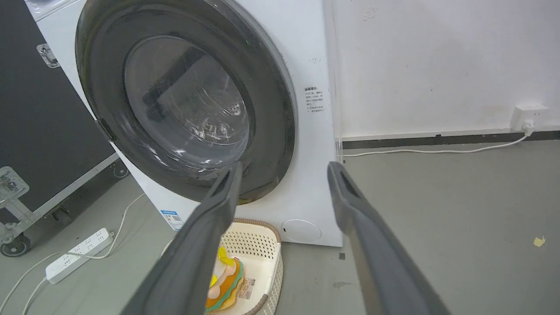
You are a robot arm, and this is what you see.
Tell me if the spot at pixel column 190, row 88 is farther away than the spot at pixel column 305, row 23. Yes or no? yes
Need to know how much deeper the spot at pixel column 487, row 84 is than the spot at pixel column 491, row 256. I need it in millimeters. 219 millimetres
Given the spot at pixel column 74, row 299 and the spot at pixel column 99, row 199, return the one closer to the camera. the spot at pixel column 74, row 299
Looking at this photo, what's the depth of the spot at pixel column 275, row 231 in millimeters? 550 millimetres
